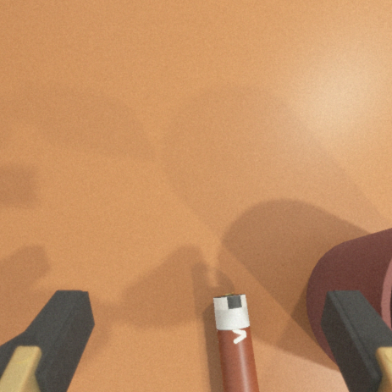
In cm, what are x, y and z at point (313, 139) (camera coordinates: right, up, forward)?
(9.2, 4.5, 23.2)

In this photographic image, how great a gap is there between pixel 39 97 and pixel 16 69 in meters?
0.04

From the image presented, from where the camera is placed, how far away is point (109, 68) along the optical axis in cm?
26.1

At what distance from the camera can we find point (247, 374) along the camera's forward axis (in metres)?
0.17

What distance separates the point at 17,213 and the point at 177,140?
0.13 m

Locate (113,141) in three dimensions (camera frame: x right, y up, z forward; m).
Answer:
(-0.067, 0.044, 0.241)

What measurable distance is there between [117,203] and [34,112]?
112mm

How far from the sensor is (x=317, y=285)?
18.4cm

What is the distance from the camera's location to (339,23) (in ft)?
0.85

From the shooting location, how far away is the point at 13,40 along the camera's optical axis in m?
0.28

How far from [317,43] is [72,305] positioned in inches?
10.79

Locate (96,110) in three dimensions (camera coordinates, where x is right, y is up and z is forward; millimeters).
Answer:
(-84, 72, 250)

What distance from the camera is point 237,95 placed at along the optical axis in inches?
9.70

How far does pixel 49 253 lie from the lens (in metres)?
0.22

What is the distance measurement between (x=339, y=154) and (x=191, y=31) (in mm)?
170

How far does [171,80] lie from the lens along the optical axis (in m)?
0.25

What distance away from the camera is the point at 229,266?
0.21 metres

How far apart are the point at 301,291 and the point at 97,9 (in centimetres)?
30.4
